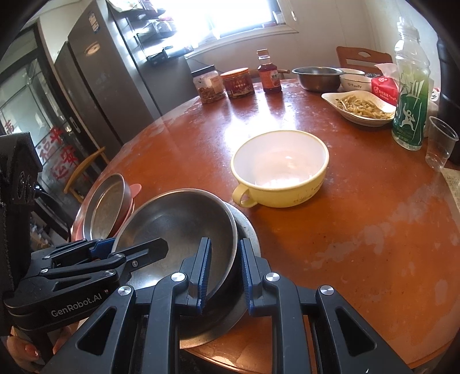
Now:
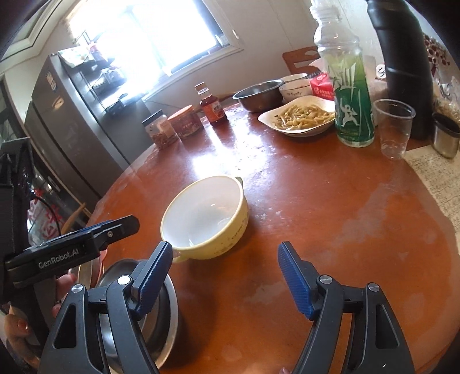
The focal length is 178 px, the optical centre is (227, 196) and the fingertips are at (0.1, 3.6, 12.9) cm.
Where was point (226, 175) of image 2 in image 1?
[306, 133]
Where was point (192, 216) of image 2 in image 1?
[263, 161]
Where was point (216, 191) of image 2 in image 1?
[295, 146]
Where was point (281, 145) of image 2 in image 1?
[341, 126]
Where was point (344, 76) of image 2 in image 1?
[413, 87]
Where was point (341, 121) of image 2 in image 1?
[401, 122]
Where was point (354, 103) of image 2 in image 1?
[415, 111]
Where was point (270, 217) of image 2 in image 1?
[337, 182]
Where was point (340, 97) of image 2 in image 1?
[404, 102]
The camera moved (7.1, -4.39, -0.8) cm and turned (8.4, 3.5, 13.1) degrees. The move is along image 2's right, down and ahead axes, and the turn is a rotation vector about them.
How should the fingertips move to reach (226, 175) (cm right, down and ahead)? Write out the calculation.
In image 1: (306, 133)
Lens distortion: too large to triangulate
Estimated depth ≈ 22.3 cm
Right of the camera = (x - centre x) × depth / focal length = (226 - 227) × 22.3 / 178 = -0.1 cm
Down from the camera = (y - centre y) × depth / focal length = (175 - 196) × 22.3 / 178 = -2.6 cm
From the fingertips = (right, down, depth) - fingertips = (-0.1, -2.6, 22.3) - (0.1, 3.6, 12.9) = (-0.2, -6.2, 9.4) cm
Would the fingertips close on that exact spot? no
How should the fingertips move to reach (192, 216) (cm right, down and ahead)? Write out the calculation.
In image 1: (263, 161)
Lens distortion: small
Corrected for the turn = (263, 161) rotated by (-8.4, -3.5, -13.1) degrees = (246, 182)
Shift in x = 246 - 192 = 54 px
Pixels from centre = 246 - 227 = 19 px
Depth = (focal length × move right - pixels from centre × move ahead) / shift = (178 × 7.1 - 19 × (-0.8)) / 54 = (1263.8 - (-15.2)) / 54 = 1279 / 54 = 23.7 cm
Right of the camera = (x - centre x) × depth / focal length = (192 - 227) × 23.7 / 178 = -4.7 cm
Down from the camera = (y - centre y) × depth / focal length = (216 - 196) × 23.7 / 178 = 2.7 cm
From the fingertips = (right, down, depth) - fingertips = (-4.7, 2.7, 23.7) - (0.1, 3.6, 12.9) = (-4.8, -0.9, 10.8) cm
Would the fingertips close on that exact spot? no
